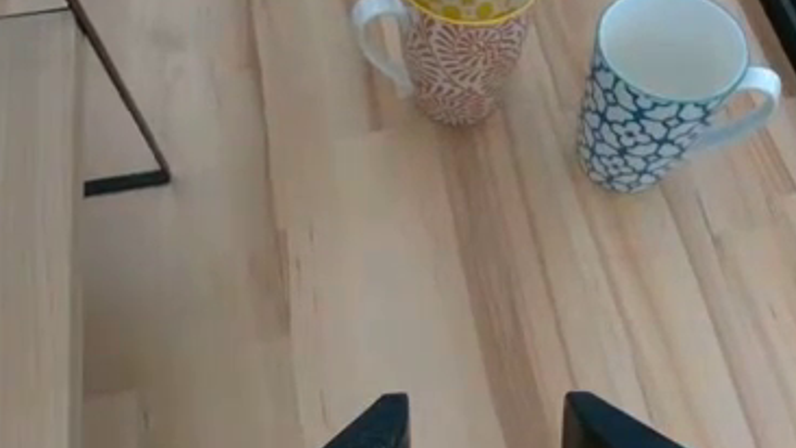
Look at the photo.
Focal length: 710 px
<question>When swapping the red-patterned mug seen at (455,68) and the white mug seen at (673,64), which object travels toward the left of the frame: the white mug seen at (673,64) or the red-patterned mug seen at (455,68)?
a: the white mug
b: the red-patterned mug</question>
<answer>a</answer>
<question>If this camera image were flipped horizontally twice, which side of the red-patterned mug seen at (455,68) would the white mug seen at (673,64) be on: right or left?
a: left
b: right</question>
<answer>b</answer>
